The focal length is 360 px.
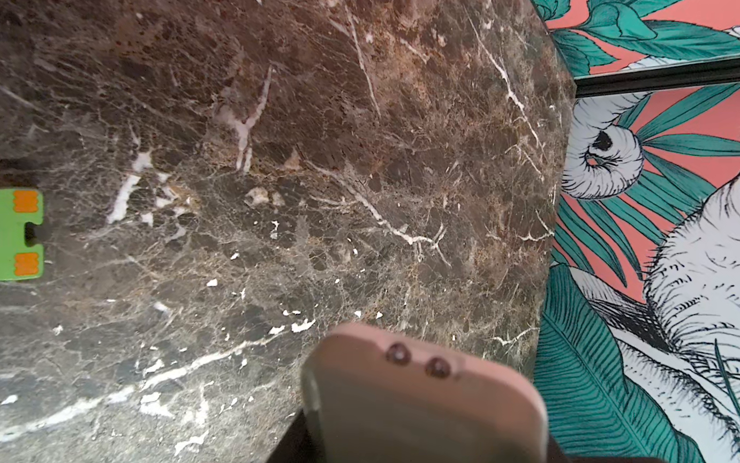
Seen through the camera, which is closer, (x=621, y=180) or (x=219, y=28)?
(x=219, y=28)

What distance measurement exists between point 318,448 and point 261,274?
20.3 cm

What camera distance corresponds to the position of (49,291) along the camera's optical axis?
0.197 m

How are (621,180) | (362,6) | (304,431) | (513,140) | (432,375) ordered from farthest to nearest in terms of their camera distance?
(621,180), (513,140), (362,6), (304,431), (432,375)

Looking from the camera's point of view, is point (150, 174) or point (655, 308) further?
point (655, 308)

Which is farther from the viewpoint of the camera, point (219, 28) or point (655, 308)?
point (655, 308)

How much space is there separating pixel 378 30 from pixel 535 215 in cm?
42.8

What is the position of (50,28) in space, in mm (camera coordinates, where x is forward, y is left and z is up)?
(184, 146, 88)

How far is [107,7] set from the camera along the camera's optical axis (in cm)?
19.6

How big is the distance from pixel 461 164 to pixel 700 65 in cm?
56.9

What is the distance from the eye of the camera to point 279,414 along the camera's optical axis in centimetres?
29.4

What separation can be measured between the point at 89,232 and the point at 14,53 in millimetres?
79

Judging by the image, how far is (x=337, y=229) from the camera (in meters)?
0.311

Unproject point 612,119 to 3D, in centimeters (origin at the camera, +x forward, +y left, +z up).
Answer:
(70.1, -52.0, 22.5)

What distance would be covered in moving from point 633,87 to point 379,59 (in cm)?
65.2

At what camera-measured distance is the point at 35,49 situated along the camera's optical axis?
0.597 ft

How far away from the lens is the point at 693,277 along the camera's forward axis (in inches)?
22.37

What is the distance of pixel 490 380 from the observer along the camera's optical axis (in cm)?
6.5

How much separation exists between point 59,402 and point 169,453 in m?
0.069

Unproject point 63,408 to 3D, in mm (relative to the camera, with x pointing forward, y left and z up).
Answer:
(207, 151, -83)

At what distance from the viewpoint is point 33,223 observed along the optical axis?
189mm

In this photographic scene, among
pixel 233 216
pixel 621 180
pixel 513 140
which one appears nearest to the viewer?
pixel 233 216

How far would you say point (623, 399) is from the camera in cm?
61.8
